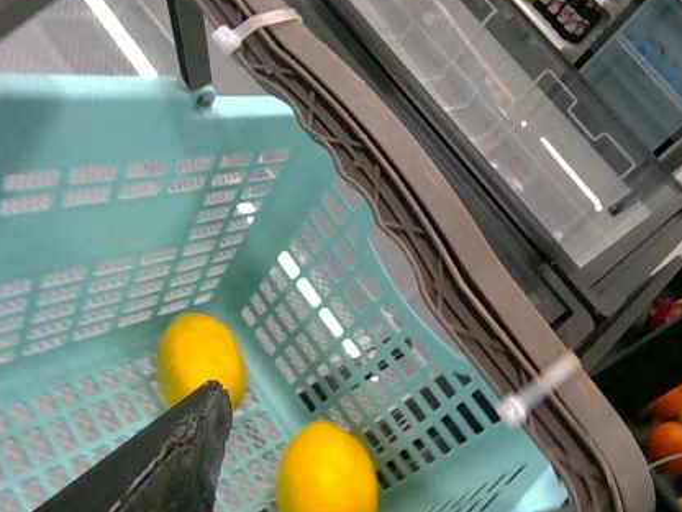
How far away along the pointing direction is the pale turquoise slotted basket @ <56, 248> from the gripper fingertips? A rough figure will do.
About 22 cm, forward only.
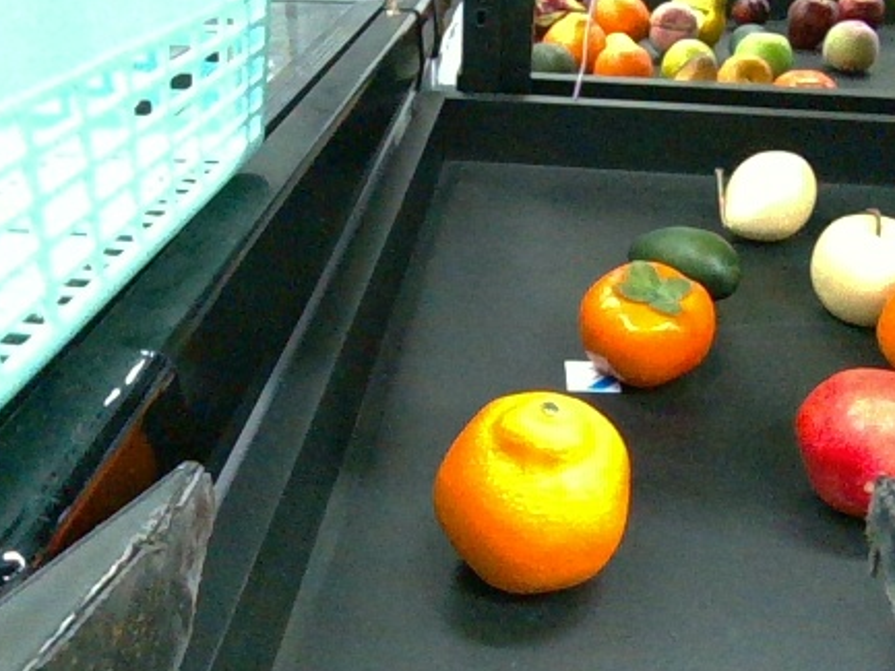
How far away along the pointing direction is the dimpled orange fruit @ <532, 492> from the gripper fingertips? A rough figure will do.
About 22 cm, forward only.
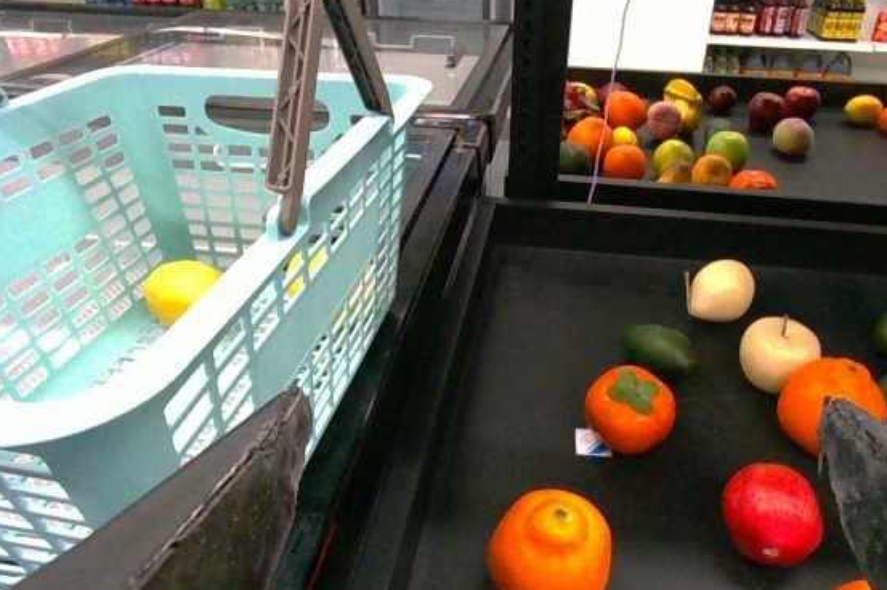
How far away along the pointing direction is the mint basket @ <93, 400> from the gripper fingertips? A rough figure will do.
About 7 cm, forward only.
